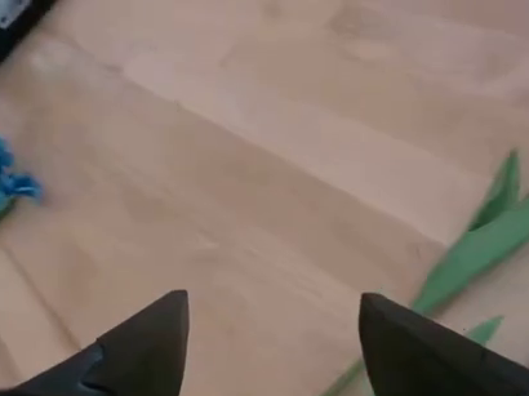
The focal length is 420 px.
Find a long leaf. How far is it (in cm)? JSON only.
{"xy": [489, 243], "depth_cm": 19.5}
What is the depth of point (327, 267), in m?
0.242
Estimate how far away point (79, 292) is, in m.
0.310
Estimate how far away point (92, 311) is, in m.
0.297
